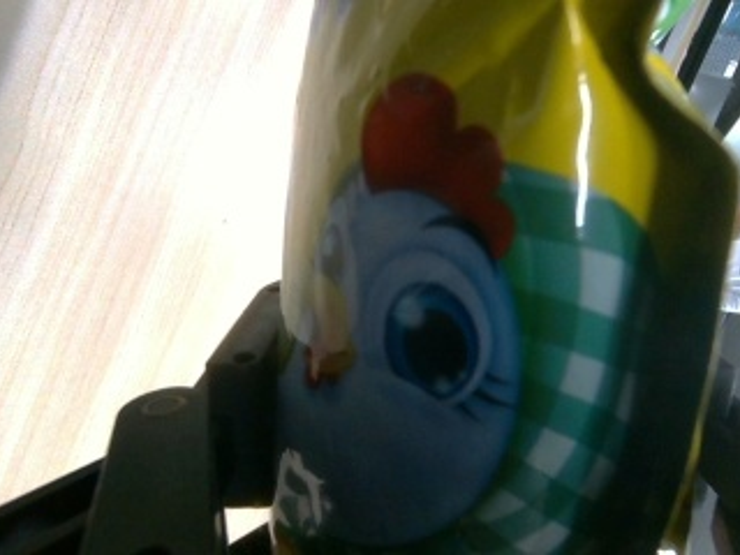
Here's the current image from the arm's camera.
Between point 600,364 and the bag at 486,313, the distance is 15 millimetres.
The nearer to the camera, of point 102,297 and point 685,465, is point 685,465.
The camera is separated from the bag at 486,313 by 60 millimetres.
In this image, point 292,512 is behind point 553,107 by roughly 22 millimetres.
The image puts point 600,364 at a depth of 60 millimetres.
